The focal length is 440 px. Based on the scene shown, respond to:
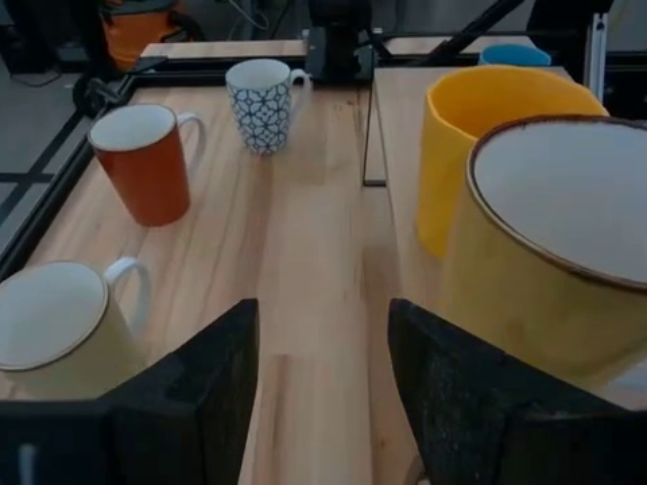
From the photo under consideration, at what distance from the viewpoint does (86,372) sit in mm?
297

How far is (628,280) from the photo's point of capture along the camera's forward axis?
131mm

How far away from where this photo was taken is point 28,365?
267mm

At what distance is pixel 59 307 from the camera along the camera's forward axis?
30.1cm

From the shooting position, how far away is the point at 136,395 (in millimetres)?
59

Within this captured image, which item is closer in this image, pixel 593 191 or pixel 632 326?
pixel 632 326

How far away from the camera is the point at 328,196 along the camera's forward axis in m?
0.554

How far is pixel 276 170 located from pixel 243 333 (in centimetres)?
52.1

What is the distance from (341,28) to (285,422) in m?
0.597

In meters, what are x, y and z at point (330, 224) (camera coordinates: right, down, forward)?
(0.008, -0.021, 0.520)

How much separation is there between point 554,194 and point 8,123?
9.431ft

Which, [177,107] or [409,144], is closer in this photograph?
[409,144]

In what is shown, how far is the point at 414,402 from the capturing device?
92mm

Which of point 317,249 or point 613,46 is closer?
point 317,249

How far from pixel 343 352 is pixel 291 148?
325 mm

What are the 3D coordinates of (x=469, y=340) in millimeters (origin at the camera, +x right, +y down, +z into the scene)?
(27, 18, 84)

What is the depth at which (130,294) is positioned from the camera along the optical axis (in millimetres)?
450
